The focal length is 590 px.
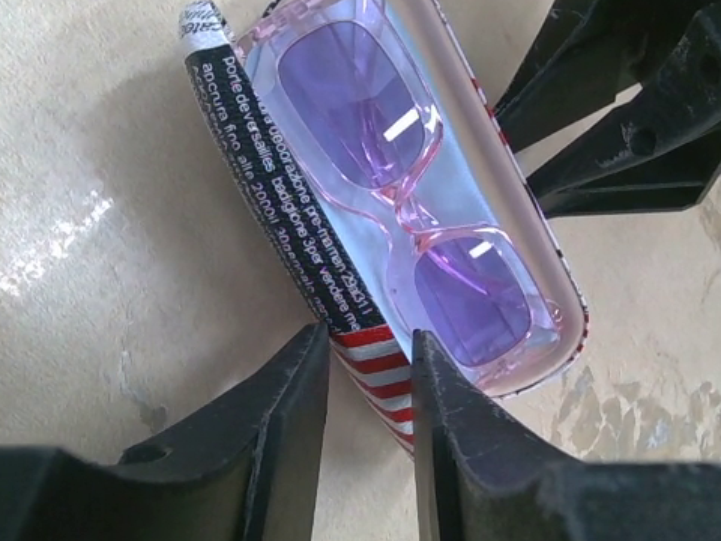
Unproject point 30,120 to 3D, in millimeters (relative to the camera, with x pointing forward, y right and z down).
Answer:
(158, -87, -39)

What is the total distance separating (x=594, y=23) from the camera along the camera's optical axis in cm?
17.5

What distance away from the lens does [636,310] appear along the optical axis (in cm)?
30.7

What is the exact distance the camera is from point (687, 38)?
134mm

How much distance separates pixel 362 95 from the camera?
175 mm

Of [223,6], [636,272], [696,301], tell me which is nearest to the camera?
[223,6]

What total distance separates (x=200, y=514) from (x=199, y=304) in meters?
0.130

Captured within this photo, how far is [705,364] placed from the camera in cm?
34.4

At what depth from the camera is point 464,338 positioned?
194mm

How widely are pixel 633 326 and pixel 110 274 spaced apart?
257mm

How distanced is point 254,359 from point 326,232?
63 millimetres

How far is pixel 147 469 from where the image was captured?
0.216 feet

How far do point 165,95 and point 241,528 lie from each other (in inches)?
5.71

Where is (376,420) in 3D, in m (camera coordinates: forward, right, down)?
(0.209, 0.006, 0.053)

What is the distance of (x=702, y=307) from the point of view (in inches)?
13.71

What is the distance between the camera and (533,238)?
19.0 centimetres

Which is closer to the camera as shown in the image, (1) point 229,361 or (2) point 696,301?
(1) point 229,361

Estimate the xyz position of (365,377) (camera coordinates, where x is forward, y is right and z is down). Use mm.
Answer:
(148, 2, 27)

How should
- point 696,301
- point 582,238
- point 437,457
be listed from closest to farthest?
1. point 437,457
2. point 582,238
3. point 696,301

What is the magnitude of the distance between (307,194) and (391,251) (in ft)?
0.163

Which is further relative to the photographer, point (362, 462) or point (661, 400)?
point (661, 400)

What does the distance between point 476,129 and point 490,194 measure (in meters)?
0.021

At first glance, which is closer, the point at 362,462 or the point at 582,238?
the point at 362,462
